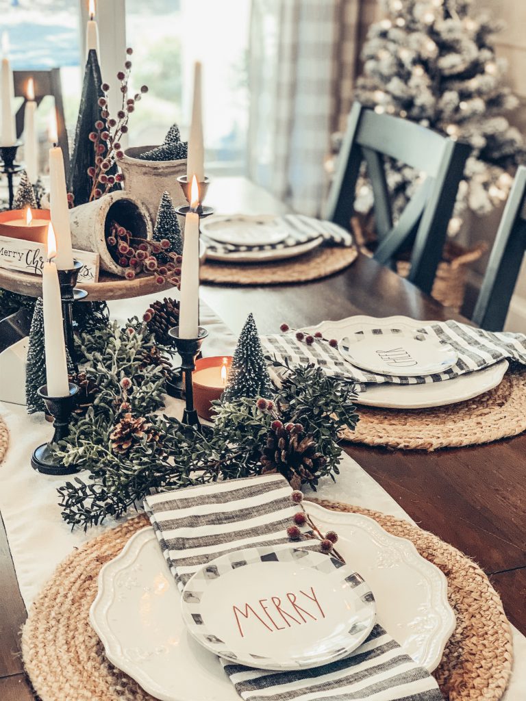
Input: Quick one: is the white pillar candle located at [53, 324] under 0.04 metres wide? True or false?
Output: True.
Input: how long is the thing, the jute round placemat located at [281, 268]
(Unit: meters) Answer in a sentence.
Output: In real life, the jute round placemat located at [281, 268] is about 0.29 metres long.
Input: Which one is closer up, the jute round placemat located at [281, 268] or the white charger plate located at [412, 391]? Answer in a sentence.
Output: The nearer to the camera, of the jute round placemat located at [281, 268] and the white charger plate located at [412, 391], is the white charger plate.
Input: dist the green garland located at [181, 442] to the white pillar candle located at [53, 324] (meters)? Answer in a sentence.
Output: The distance of the green garland located at [181, 442] from the white pillar candle located at [53, 324] is about 0.21 metres.
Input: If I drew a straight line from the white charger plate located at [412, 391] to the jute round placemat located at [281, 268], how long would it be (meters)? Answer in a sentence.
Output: The straight-line distance between the white charger plate located at [412, 391] and the jute round placemat located at [281, 268] is 0.59 metres.
